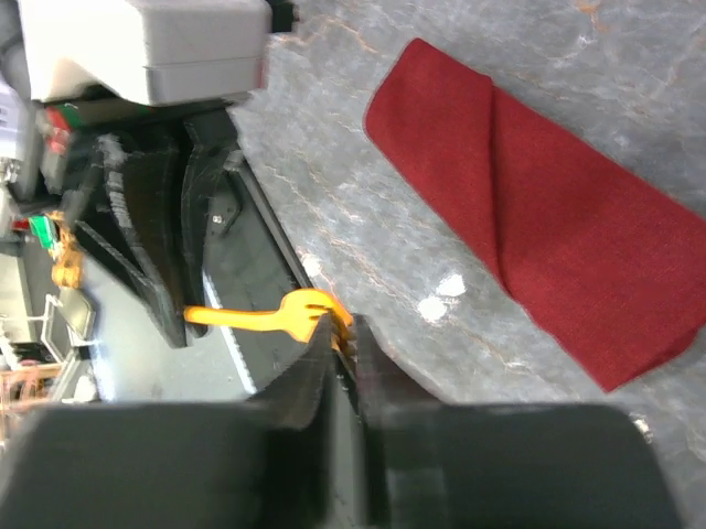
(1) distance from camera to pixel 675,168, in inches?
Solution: Estimated at 9.2 inches.
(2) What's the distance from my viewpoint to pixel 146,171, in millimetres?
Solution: Estimated at 155 millimetres.
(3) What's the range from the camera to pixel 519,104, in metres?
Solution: Its depth is about 0.272 metres.
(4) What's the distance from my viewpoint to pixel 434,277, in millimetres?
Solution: Around 331 millimetres.
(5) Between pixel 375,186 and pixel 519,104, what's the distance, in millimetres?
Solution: That's roughly 135 millimetres.
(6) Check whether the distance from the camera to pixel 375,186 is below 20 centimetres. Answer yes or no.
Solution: No
